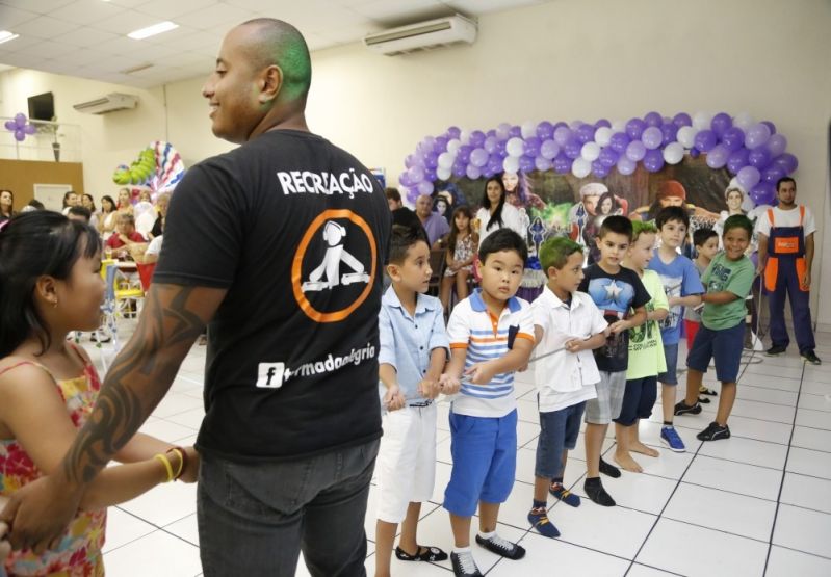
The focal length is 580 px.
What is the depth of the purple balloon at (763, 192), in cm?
539.5
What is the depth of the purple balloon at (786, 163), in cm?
535.2
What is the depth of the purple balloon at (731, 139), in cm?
547.3
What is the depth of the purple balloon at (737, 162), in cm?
548.0
